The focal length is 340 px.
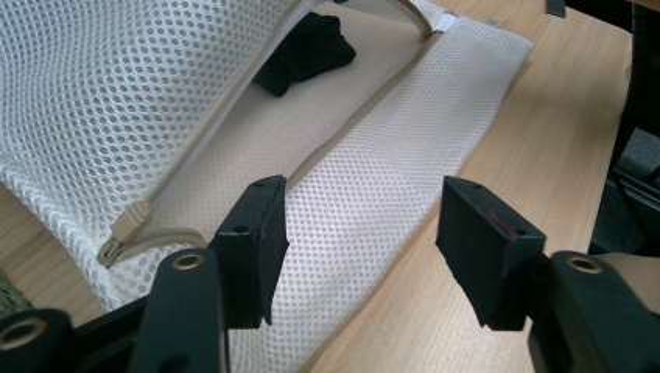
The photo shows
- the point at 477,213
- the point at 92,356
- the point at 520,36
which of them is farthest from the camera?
the point at 520,36

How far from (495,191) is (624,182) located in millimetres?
1315

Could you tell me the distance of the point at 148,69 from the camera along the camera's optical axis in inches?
6.00

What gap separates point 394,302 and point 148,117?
15.6 centimetres

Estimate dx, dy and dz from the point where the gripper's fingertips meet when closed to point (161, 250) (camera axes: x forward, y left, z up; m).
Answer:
(0.039, 0.086, -0.022)

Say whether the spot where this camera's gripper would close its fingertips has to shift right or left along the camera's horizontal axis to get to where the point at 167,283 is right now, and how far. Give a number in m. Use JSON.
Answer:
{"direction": "left", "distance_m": 0.040}

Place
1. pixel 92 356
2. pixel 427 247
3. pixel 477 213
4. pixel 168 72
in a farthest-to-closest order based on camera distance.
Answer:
pixel 427 247
pixel 168 72
pixel 477 213
pixel 92 356

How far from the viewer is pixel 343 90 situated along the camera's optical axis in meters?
0.269

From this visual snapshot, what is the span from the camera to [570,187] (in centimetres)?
25.0

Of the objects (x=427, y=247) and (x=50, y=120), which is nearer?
(x=50, y=120)

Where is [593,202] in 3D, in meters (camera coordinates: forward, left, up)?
(0.245, -0.193, -0.012)

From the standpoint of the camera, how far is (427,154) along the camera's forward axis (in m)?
0.246

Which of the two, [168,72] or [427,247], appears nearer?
[168,72]

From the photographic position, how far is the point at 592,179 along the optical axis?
0.258 m

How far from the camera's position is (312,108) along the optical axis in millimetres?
255

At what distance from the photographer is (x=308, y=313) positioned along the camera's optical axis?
175 millimetres

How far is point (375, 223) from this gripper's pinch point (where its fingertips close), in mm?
100

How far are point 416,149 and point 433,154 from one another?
13mm

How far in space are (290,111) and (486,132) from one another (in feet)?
0.510

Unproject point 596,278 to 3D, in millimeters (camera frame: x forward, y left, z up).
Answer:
(63, -50, -17)

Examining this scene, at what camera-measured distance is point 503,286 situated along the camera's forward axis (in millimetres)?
74

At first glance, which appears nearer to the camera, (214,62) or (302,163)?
(214,62)

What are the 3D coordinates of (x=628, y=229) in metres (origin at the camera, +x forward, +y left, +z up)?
(1.078, -0.958, -0.136)

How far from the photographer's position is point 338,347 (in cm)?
17.0

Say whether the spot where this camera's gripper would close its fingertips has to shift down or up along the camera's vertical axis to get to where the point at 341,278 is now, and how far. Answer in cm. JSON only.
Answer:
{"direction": "down", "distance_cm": 4.4}

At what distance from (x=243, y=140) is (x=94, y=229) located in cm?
10.6

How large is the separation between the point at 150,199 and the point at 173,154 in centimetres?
2.3
